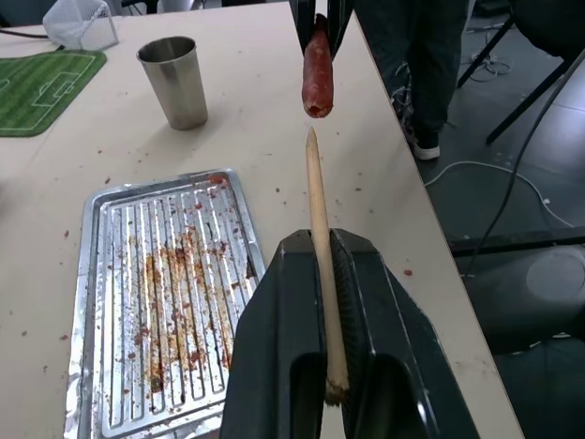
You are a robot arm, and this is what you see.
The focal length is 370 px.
cup position in the image:
(174, 82)
